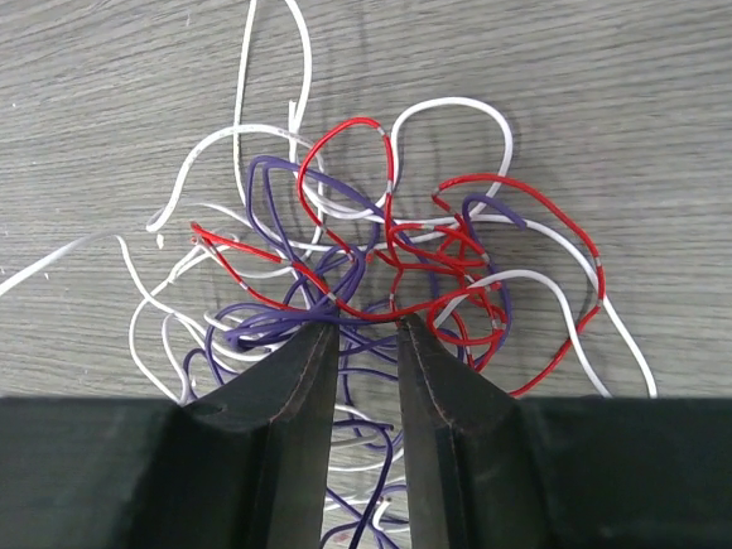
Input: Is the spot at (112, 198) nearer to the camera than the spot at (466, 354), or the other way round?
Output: The spot at (466, 354).
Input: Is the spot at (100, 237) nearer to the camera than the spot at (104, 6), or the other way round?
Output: The spot at (104, 6).
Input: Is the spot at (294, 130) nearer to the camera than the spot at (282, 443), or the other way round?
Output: The spot at (282, 443).
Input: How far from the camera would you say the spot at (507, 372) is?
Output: 0.152 m.
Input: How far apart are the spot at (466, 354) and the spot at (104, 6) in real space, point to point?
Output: 0.182 m.
